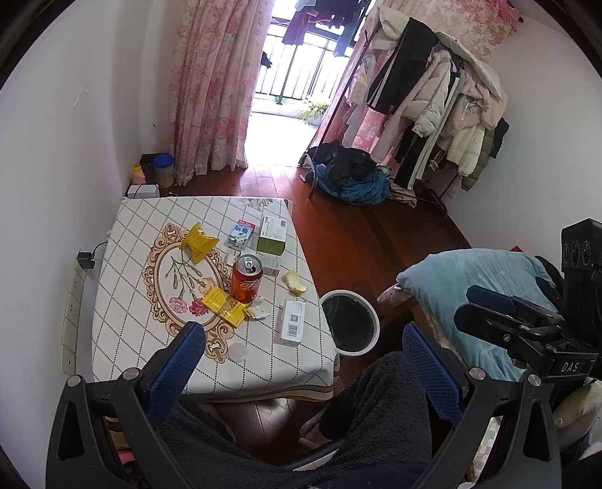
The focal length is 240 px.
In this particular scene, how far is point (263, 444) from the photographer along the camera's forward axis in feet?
1.995

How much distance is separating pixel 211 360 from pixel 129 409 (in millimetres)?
422

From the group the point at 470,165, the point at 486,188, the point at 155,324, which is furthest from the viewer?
the point at 486,188

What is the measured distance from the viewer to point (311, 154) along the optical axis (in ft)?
5.300

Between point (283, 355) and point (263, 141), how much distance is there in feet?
6.323

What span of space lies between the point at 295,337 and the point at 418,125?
1.289 metres

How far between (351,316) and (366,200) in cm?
98.5

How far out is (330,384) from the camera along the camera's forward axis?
0.489m

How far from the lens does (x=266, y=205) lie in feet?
2.479

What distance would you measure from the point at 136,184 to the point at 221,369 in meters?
1.158

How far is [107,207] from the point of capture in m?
0.808

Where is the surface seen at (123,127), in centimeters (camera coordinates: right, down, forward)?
(-90.9, -60.6, 85.7)

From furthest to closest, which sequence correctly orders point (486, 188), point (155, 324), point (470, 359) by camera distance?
1. point (486, 188)
2. point (470, 359)
3. point (155, 324)

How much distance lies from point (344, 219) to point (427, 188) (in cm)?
120.5

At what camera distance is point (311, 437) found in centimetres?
61.0

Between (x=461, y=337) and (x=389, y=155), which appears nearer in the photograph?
(x=461, y=337)

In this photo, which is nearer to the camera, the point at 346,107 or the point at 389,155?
the point at 346,107

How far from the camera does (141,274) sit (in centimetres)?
47.3

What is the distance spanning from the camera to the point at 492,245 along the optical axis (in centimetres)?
157.5

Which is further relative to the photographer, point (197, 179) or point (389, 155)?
point (389, 155)

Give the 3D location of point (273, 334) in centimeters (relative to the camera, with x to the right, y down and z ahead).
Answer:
(-6.1, 19.4, 48.8)

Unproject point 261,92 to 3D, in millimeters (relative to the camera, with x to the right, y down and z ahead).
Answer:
(-482, -1829, 2411)

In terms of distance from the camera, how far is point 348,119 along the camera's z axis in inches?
52.33
